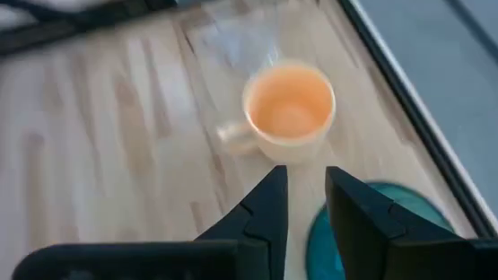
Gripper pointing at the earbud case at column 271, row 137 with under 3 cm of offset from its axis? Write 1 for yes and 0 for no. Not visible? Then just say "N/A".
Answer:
N/A
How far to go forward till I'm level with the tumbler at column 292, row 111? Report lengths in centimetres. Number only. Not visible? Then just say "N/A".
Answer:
26.4
